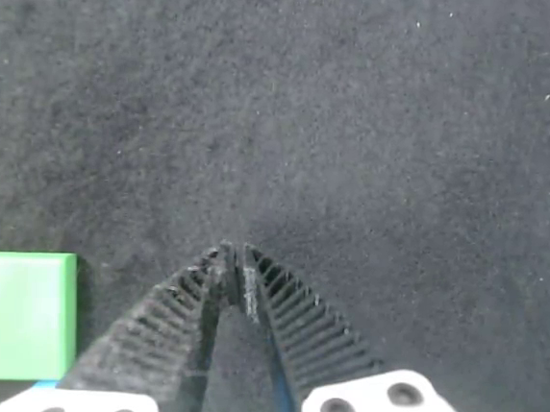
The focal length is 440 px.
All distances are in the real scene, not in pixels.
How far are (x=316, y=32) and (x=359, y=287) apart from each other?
81 mm

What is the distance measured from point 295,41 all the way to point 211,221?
0.201 ft

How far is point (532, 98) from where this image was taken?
0.456 feet

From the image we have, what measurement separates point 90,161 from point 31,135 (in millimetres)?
19

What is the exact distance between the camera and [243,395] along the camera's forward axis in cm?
13.8

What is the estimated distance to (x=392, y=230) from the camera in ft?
0.452

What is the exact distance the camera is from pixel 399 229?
138 mm

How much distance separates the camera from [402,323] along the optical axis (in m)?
0.139

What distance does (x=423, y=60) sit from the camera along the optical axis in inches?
5.38

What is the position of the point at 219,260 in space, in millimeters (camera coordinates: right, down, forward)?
(-15, 15, 117)

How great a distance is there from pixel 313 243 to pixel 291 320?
0.042 m

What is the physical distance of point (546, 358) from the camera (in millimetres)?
143

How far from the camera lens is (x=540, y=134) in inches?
5.50

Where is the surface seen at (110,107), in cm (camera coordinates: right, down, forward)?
(-5.0, -3.0, 13.2)

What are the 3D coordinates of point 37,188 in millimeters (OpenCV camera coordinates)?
(-71, -5, 131)

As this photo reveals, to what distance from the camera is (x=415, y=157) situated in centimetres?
13.7

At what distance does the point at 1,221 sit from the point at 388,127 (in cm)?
12.1
